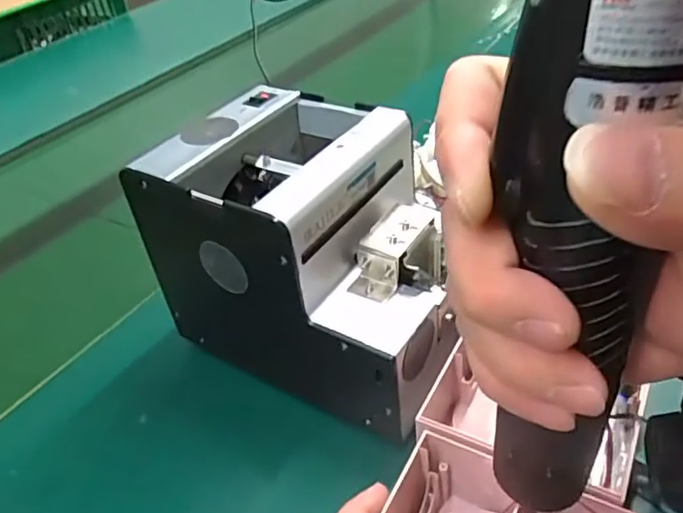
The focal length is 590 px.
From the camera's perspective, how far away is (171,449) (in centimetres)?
36.1

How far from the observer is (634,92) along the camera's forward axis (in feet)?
0.37

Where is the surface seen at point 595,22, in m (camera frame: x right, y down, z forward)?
(0.047, -0.043, 0.109)

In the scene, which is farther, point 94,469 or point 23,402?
point 23,402

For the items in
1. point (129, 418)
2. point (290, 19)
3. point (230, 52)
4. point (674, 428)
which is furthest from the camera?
point (290, 19)

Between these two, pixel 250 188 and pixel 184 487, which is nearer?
pixel 184 487

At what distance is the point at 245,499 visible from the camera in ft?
1.08

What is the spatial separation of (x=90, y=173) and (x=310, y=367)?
0.56m

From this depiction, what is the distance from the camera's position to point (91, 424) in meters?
0.38

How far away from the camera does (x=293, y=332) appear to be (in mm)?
331

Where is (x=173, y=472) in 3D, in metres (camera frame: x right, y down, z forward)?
(-0.098, 0.126, 0.347)

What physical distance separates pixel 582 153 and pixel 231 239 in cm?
22.7

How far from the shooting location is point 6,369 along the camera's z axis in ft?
1.58

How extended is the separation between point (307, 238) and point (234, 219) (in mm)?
39

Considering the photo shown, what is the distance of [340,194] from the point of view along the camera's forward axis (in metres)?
0.31

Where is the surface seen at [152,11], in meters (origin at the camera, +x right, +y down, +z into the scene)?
(-0.409, -0.530, 1.283)

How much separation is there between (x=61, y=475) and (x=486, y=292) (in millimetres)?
310

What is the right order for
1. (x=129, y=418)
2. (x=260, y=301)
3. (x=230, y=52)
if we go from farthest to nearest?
(x=230, y=52) > (x=129, y=418) > (x=260, y=301)

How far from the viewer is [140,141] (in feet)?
2.65

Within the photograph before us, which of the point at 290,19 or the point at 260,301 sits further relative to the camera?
the point at 290,19

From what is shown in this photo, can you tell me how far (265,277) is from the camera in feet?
1.03

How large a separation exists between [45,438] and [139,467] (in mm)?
71

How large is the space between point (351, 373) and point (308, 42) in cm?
104.3
